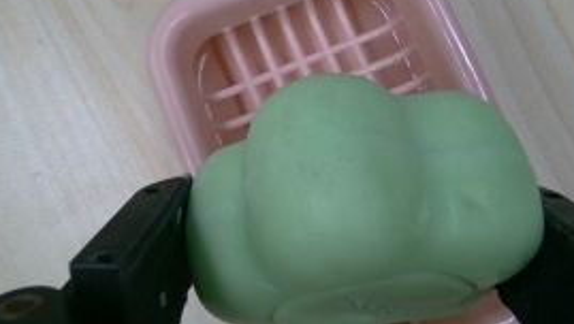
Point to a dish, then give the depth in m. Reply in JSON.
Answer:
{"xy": [178, 35], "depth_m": 0.130}

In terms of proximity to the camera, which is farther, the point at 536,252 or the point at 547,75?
the point at 547,75

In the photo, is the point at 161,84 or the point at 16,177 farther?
the point at 16,177

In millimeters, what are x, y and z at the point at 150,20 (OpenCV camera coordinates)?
(-48, -49, 164)

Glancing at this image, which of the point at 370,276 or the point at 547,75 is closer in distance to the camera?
the point at 370,276

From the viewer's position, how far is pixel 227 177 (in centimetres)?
7.9

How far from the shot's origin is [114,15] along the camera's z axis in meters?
0.164

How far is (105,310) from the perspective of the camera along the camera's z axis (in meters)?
0.065

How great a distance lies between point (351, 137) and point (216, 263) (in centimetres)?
3.0

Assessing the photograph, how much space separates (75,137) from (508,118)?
14.9 centimetres

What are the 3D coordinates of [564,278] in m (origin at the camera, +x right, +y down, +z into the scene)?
(0.045, 0.019, 0.074)

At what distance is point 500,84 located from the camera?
160mm

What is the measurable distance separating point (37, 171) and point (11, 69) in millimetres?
37

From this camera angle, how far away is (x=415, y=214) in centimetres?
6.8

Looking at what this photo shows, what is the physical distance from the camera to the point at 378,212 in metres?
0.065

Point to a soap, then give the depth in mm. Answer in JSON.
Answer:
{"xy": [363, 205], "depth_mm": 65}

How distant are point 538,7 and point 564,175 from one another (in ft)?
0.198

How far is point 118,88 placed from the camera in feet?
0.530

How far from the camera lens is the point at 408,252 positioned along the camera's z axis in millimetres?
67
